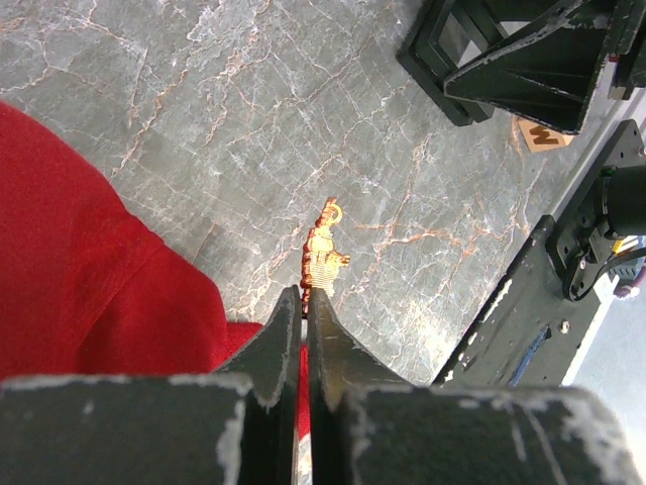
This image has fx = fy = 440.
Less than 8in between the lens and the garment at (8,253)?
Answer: Yes
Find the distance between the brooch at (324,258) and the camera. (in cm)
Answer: 14.7cm
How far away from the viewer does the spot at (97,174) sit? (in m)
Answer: 0.154m
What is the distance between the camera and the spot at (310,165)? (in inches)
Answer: 9.3in
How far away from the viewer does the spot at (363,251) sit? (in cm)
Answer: 25.6cm
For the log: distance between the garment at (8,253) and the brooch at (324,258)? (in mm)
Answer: 88mm
